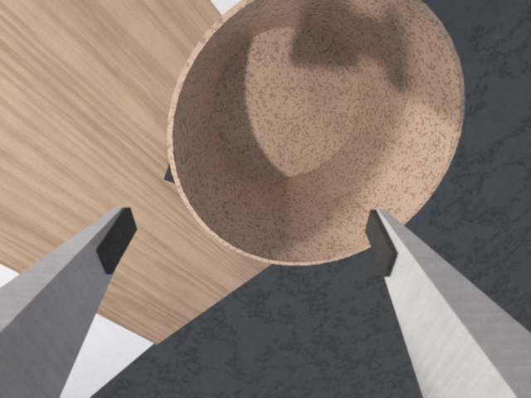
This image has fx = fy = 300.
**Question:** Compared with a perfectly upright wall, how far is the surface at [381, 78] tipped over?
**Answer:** about 12 deg

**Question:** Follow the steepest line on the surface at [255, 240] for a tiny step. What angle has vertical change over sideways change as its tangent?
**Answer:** about 83 deg

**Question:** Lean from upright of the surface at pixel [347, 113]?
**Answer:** about 90 deg

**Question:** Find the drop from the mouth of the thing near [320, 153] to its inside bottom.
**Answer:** about 11.6cm

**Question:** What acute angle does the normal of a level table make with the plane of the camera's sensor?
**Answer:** about 59 deg

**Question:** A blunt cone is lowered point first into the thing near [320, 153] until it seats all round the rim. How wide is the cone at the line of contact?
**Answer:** about 18.7cm

